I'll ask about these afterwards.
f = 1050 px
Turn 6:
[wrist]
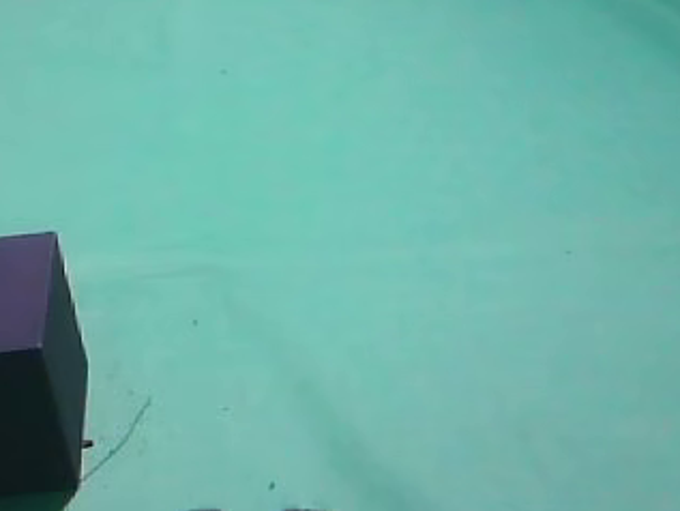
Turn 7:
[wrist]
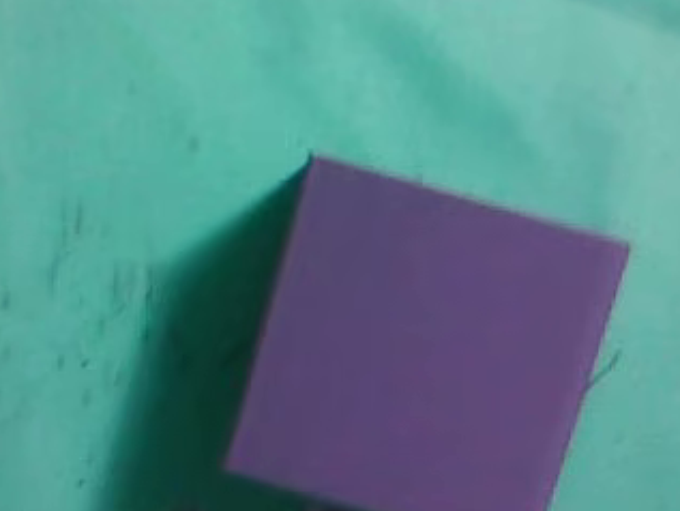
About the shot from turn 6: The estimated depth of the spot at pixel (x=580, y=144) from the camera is 17.4 inches.
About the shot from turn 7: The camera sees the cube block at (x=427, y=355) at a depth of 7.0 inches.
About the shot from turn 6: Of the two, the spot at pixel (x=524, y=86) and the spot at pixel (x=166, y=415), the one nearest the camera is the spot at pixel (x=166, y=415).
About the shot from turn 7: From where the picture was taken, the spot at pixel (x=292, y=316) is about 7.0 inches away.
